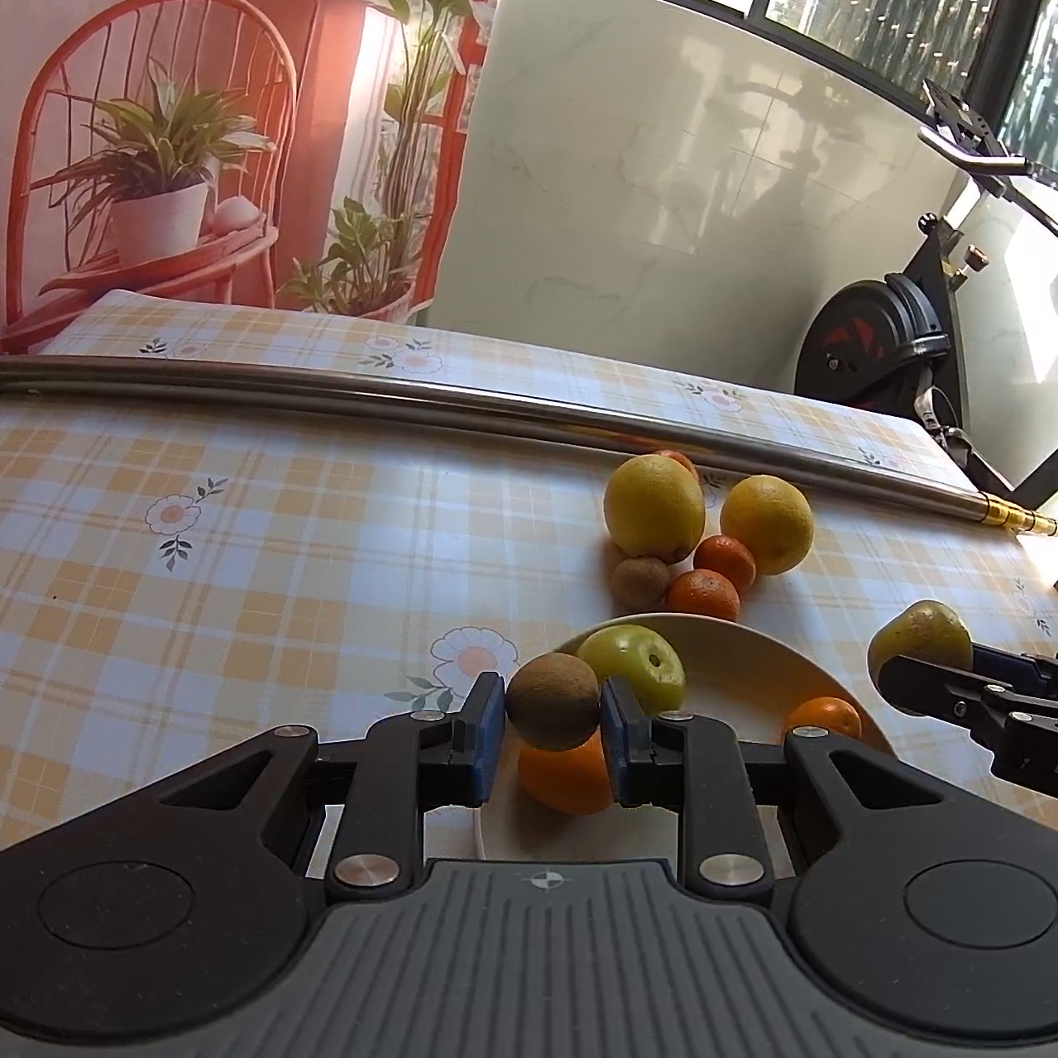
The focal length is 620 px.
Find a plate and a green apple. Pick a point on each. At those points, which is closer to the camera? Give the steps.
Plate: pixel (746, 678), depth ≈ 28.2 cm
Green apple: pixel (631, 653), depth ≈ 23.5 cm
Depths: 23.5 < 28.2
Closer to the camera: green apple
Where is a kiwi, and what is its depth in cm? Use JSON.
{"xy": [552, 697], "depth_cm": 14.4}
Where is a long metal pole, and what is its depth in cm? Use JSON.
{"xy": [38, 376], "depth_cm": 30.7}
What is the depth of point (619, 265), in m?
1.392
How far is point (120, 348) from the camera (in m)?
0.379
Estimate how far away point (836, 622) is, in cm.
34.7
